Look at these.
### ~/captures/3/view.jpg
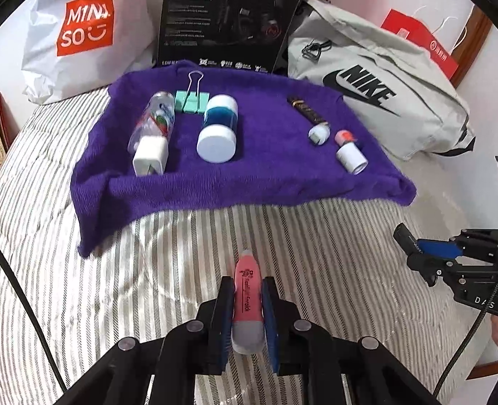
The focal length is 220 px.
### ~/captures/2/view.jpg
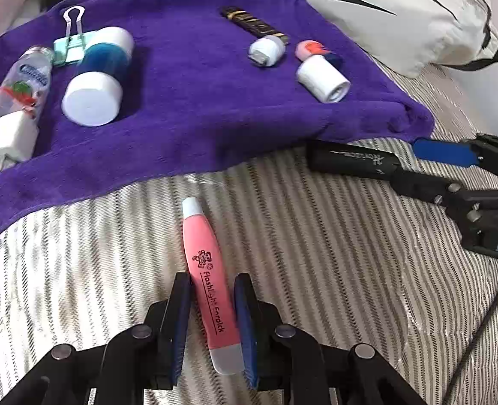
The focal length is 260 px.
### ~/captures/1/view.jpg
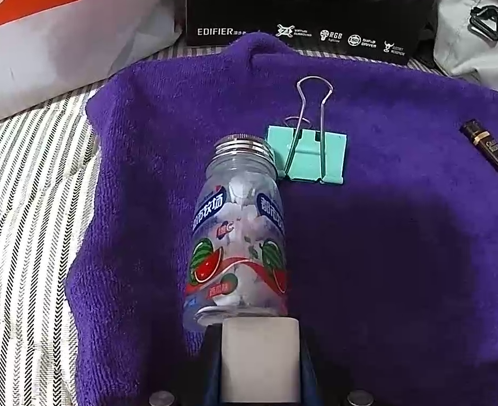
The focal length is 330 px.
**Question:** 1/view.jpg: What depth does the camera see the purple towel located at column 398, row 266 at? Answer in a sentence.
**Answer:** The purple towel located at column 398, row 266 appears at a camera distance of 5.8 inches.

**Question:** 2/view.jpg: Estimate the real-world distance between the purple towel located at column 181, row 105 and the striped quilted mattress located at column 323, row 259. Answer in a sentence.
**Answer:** The straight-line distance between the purple towel located at column 181, row 105 and the striped quilted mattress located at column 323, row 259 is 5.2 inches.

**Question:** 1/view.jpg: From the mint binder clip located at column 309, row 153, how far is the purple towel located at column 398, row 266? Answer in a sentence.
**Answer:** The actual distance between the mint binder clip located at column 309, row 153 and the purple towel located at column 398, row 266 is close to 2.8 inches.

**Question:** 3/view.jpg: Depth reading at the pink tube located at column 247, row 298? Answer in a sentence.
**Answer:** The pink tube located at column 247, row 298 sits 4.3 inches from the camera.

